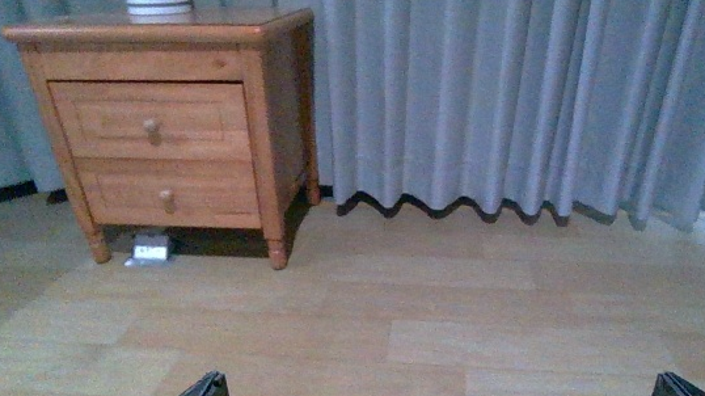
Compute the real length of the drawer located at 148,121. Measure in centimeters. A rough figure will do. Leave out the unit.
36

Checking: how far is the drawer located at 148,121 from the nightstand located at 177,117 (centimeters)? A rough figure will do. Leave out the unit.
6

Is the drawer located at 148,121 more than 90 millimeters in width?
yes

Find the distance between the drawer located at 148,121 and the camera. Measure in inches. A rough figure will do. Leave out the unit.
38

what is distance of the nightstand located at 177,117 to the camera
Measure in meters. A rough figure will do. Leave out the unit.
0.96

